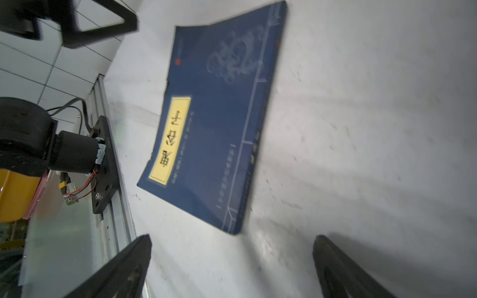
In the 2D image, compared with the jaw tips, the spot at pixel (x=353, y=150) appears higher.
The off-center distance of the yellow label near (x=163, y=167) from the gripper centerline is 3 inches to the left.
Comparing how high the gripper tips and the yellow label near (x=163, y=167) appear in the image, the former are lower.
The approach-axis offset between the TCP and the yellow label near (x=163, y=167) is 4 inches.
